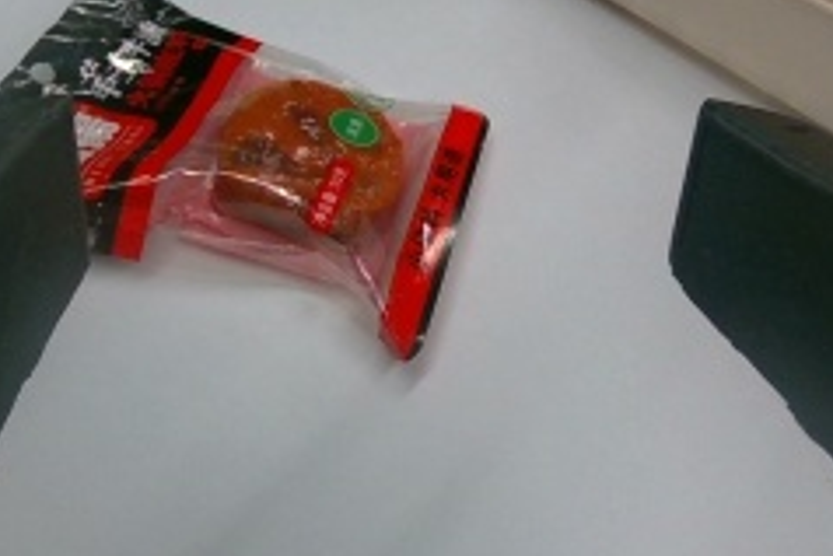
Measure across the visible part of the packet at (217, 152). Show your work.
Physical span: about 15.5 cm
Endpoints: (15, 68), (451, 250)
Span in the image = sqrt((451 - 15)^2 + (250 - 68)^2) = 472 px
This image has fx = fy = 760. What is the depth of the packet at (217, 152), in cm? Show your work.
Distance from the camera = focal length * physical span / span in the image = 760 * 15.5 / 472 = 25.0 cm
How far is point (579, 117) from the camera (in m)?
0.297
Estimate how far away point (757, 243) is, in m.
0.075
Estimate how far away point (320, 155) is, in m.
0.236
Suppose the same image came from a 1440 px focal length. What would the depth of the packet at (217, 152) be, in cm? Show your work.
Distance from the camera = focal length * physical span / span in the image = 1440 * 15.5 / 472 = 47.3 cm
